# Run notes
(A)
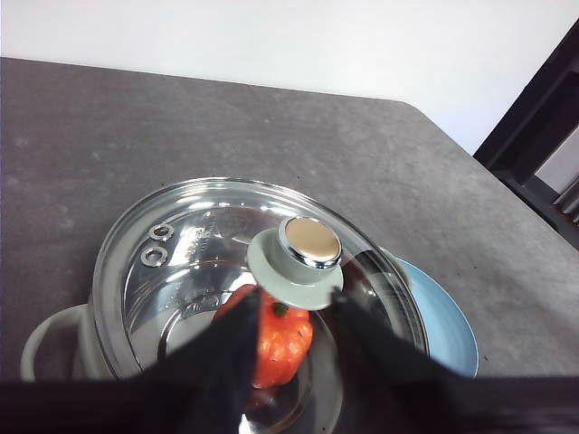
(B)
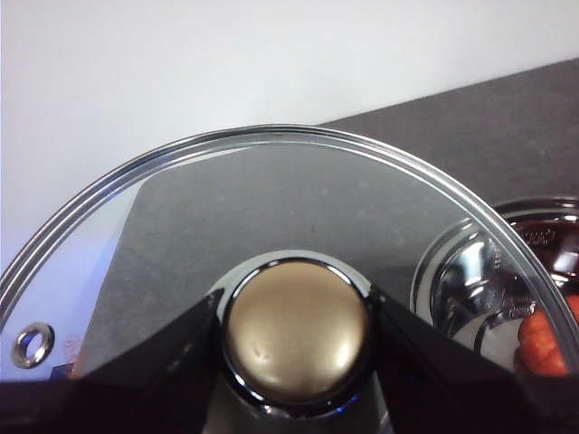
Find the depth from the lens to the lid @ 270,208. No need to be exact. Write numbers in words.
Sixty-nine centimetres
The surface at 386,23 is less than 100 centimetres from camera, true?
Yes
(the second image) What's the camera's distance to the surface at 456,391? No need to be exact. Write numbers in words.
Seven centimetres
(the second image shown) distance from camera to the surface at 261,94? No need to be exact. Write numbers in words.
Seventy-eight centimetres
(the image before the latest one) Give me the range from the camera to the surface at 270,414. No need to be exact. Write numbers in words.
Thirty-three centimetres
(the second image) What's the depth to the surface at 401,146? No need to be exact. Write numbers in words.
Seventy-three centimetres
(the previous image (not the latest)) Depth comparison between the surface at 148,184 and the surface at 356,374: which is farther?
The surface at 148,184
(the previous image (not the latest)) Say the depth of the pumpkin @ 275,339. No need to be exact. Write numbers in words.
Thirty-one centimetres
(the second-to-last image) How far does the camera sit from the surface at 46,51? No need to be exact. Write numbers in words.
Sixty-two centimetres
